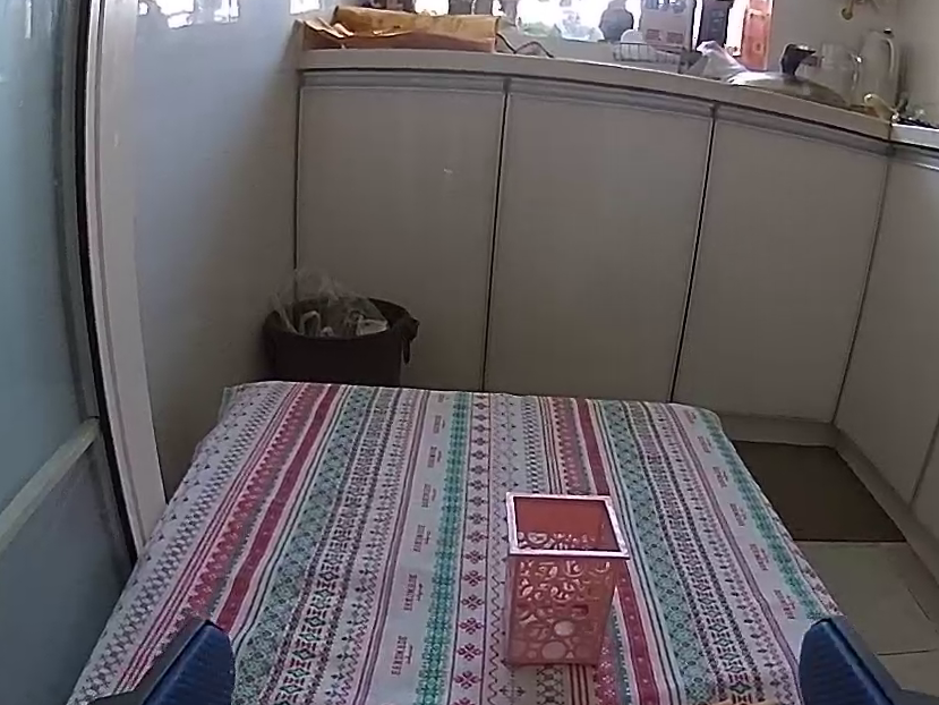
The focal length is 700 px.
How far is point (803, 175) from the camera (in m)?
1.298
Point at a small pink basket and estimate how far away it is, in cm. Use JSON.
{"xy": [568, 552], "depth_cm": 45.3}
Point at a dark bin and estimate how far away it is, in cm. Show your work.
Location: (297, 358)
Edge pixels: (264, 341), (411, 341)
Size in the image = 411 - 264 = 147 px
Real size: about 27.0 cm
Depth = focal length * real size / size in the image = 700 * 27.0 / 147 = 128.6 cm
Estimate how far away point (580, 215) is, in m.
1.338
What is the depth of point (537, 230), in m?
1.351
